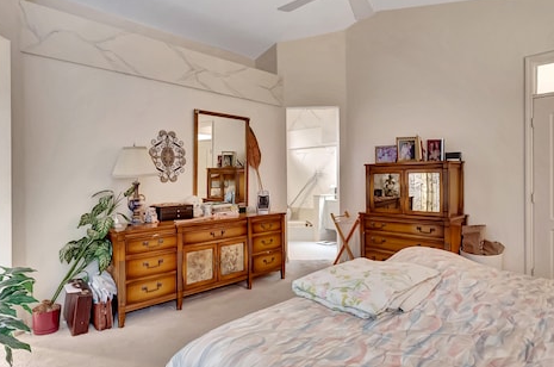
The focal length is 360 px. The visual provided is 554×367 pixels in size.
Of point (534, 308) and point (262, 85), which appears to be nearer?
point (534, 308)

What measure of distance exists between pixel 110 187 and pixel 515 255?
398cm

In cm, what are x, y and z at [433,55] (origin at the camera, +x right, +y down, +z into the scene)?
(175, -144, 414)

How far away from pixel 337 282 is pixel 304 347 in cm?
49

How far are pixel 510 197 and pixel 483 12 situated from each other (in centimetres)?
192

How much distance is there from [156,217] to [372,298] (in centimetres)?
234

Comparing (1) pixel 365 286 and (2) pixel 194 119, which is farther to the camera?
(2) pixel 194 119

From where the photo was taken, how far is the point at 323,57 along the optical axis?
4792mm

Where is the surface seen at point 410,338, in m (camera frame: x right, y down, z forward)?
(0.48, 0.57, 1.32)

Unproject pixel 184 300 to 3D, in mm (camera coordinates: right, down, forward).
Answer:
(-904, 1139, 3469)

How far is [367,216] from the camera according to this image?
4.15 metres

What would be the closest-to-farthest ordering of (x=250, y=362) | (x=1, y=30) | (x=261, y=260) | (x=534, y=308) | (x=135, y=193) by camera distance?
(x=250, y=362), (x=534, y=308), (x=1, y=30), (x=135, y=193), (x=261, y=260)

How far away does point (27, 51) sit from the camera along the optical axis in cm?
277

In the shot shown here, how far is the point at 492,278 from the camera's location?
6.31 ft

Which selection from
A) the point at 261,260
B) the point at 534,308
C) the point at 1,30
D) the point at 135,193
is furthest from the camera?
the point at 261,260

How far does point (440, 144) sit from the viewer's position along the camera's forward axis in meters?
4.06

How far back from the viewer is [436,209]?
147 inches

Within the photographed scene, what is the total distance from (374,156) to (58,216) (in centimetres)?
347

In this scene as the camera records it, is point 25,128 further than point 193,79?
No

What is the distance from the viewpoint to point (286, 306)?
1.63 metres

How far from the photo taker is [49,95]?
9.57ft

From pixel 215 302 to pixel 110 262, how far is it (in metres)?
1.06

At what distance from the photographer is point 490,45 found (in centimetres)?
379
